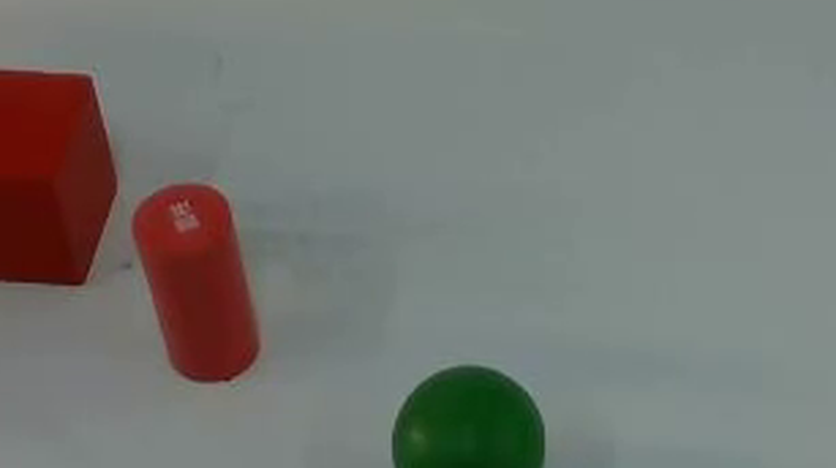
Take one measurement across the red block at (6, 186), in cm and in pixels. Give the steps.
True size ≈ 6.5 cm
Edge pixels: (2, 278), (13, 71)
Size in the image = √((13 − 2)² + (278 − 71)²) = 207 px
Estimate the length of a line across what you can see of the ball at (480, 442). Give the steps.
True size ≈ 4.1 cm
Edge pixels: (393, 442), (543, 442)
Size in the image = 543 − 393 = 150 px
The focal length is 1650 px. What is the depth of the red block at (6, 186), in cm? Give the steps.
Depth = focal length × true size / size in the image = 1650 × 6.5 / 207 = 51.8 cm
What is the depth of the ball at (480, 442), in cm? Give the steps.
Depth = focal length × true size / size in the image = 1650 × 4.1 / 150 = 45.1 cm
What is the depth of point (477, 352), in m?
0.504
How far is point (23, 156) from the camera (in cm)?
50.1
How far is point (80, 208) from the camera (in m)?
0.522
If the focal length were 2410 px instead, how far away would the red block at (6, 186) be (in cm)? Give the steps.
Depth = focal length × true size / size in the image = 2410 × 6.5 / 207 = 75.7 cm
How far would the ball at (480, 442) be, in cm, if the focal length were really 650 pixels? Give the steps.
Depth = focal length × true size / size in the image = 650 × 4.1 / 150 = 17.8 cm
